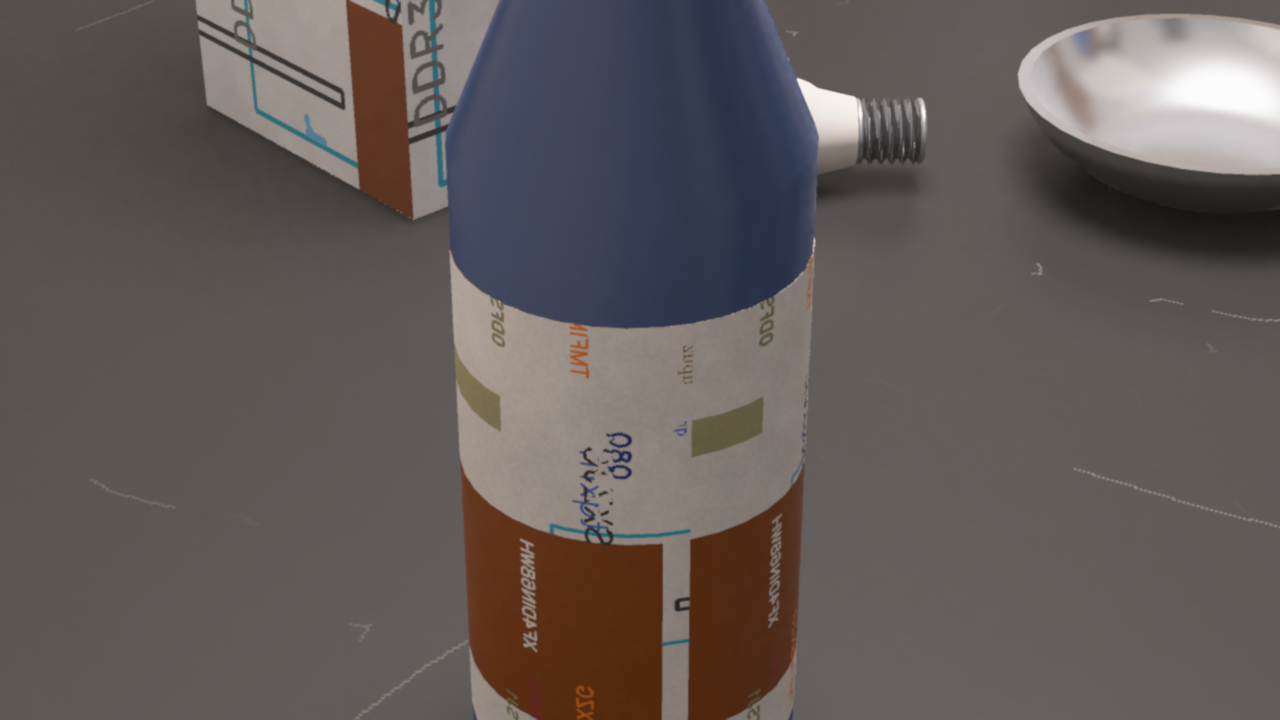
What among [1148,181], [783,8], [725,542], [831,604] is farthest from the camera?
[783,8]

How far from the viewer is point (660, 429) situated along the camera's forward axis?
316mm

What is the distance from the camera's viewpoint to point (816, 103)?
1.806 ft

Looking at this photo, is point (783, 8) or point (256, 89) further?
point (783, 8)

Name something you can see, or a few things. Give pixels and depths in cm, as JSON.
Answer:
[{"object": "bowl", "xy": [1165, 107], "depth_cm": 59.3}]

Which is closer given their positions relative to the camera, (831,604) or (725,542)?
(725,542)

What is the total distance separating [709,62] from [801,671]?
0.141 meters

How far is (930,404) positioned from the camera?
18.77 inches

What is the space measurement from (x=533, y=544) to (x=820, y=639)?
0.309ft

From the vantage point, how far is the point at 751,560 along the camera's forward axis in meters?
0.336

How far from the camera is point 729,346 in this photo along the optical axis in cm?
31.3

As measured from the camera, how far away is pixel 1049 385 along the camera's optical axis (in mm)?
483

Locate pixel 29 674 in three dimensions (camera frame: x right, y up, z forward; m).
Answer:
(-0.109, -0.056, 0.400)

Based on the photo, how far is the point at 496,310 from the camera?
31.5cm

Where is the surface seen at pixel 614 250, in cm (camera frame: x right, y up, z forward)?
(-0.3, 1.5, 30.1)

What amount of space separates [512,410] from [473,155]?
3.8cm

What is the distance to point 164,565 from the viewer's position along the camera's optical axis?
428mm
